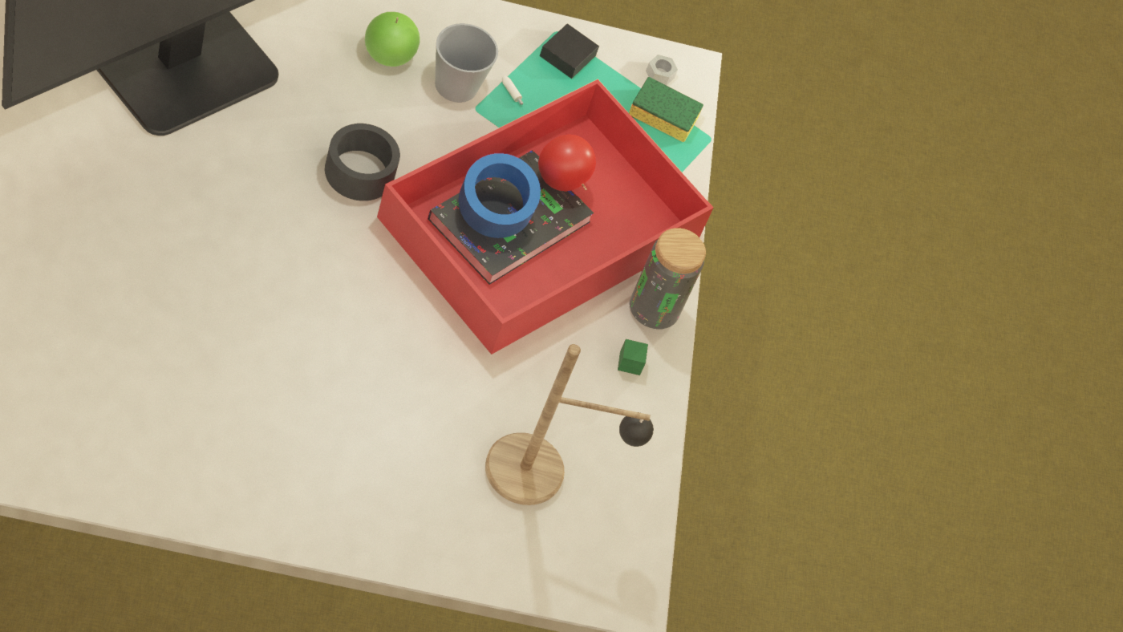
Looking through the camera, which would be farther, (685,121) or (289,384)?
(685,121)

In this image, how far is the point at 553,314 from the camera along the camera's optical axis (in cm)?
309.6

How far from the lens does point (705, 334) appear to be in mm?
4106

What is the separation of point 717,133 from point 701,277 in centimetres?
34.7

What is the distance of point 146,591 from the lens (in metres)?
3.59

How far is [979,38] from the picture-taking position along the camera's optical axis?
4.68m

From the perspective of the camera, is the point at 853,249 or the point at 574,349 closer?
the point at 574,349

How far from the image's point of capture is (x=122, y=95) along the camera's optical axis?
10.333 feet

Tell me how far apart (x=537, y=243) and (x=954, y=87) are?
169.1cm

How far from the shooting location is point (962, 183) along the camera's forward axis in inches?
175.05

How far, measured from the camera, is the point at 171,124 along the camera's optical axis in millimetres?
3141

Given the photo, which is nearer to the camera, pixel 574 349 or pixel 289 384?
pixel 574 349

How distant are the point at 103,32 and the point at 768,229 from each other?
1.62m

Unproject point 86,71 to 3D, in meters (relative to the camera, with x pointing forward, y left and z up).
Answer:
(3.044, 0.630, 0.324)

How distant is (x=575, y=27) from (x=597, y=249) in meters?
0.41

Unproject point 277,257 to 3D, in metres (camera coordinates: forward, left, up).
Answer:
(3.070, 0.379, 0.078)

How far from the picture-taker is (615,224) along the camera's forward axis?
10.580 feet
